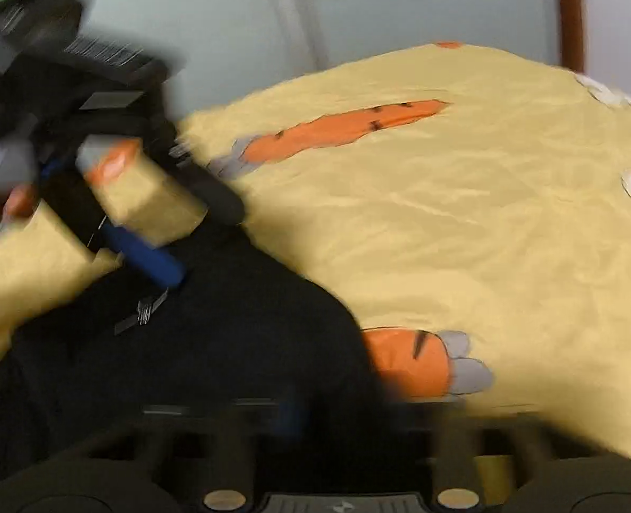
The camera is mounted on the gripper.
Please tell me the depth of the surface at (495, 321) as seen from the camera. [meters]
About 0.170 metres.
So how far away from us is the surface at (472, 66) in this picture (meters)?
It's roughly 0.427 metres from the lens.
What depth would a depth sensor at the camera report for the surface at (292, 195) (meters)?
The surface at (292, 195) sits about 0.291 metres away.
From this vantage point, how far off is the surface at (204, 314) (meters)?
I'd estimate 0.202 metres.
